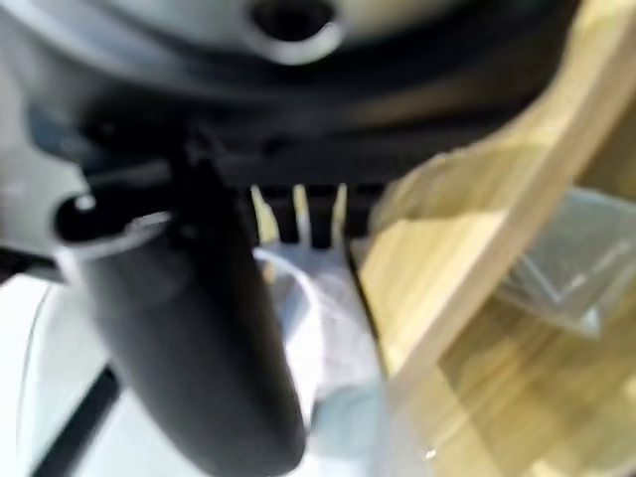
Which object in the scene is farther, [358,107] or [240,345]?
[240,345]

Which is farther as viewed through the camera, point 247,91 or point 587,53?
point 587,53

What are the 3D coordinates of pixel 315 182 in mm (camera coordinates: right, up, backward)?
(-1, 15, -69)

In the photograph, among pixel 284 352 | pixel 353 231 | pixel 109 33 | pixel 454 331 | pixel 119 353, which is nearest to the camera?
pixel 109 33

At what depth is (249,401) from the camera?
76 millimetres

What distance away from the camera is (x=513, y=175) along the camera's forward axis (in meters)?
0.095

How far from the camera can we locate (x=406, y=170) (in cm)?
6.7

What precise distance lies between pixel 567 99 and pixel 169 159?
10.5 cm

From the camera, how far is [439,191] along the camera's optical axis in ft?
0.417

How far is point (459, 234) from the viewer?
0.359 feet

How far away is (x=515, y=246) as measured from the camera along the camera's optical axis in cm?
9.9

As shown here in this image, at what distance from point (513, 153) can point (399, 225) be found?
59mm

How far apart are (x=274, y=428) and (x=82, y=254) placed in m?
0.067

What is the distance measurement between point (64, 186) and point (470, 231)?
1.159ft

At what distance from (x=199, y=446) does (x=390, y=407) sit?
7.6 cm

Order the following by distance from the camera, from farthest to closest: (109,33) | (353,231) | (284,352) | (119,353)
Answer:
(353,231)
(284,352)
(119,353)
(109,33)

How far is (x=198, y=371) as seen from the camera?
0.065 metres

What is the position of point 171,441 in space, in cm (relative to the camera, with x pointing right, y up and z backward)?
(-3.8, -5.0, -7.8)

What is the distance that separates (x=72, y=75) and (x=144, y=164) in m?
0.016

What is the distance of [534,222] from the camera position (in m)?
0.096

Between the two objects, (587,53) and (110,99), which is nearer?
(110,99)

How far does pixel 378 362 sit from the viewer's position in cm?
12.7

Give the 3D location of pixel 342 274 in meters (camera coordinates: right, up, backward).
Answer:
(0.013, -0.014, -0.157)
